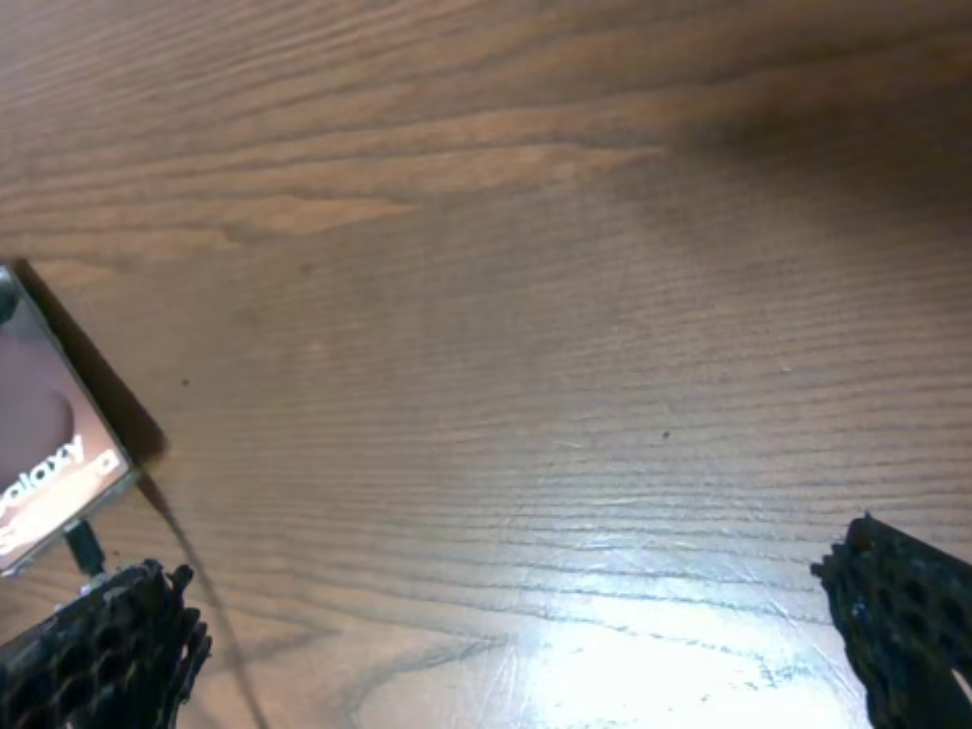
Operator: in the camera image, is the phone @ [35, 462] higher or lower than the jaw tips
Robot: The phone @ [35, 462] is higher in the camera image.
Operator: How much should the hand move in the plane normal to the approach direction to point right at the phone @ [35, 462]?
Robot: The gripper should go 23.2 cm left and 11.6 cm down.
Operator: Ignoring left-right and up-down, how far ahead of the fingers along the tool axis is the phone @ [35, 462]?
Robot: About 21.1 cm, forward only.
